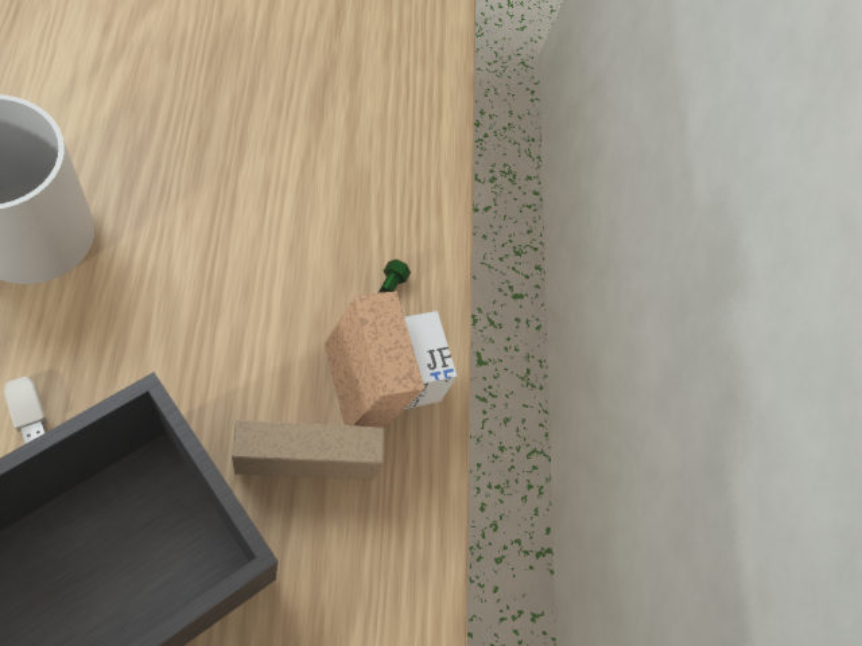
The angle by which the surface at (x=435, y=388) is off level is 90°.
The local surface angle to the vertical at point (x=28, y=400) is 89°.
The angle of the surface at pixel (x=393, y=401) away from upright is 0°.
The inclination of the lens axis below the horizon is 64°.
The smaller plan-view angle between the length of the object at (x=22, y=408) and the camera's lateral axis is 65°.
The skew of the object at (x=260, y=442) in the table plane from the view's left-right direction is 0°.
